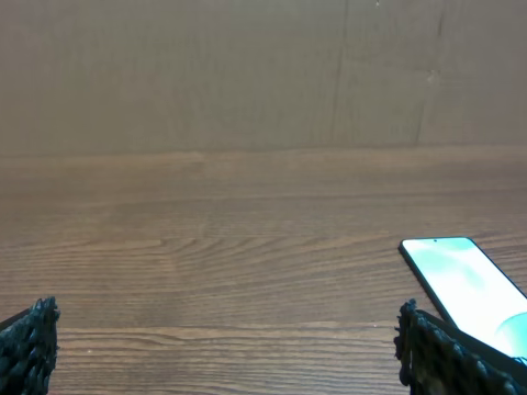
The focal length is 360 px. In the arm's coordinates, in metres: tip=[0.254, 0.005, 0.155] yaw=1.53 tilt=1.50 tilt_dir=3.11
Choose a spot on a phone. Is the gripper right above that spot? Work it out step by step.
Phone: pixel (480, 302)
Where the gripper would land: below the image
Error right in the image ≈ 0.209 m
Error up in the image ≈ 0.153 m
Image right, in the arm's axes = (cos(yaw), sin(yaw)) = (cos(1.53), sin(1.53)) = (0.041, 0.999)
Image up, in the arm's axes = (-sin(yaw), cos(yaw)) = (-0.999, 0.041)
Move = error right × image right + error up × image up = 0.209 × (0.041, 0.999) + 0.153 × (-0.999, 0.041) = (-0.144, 0.215) m
Goal = tip + move = (0.254, 0.005) + (-0.144, 0.215) = (0.110, 0.220) m
Length of the move = √((-0.144)² + 0.215²) = 0.259 m
Lined up (within 0.02 m)? 0.259 ≥ 0.02, so no
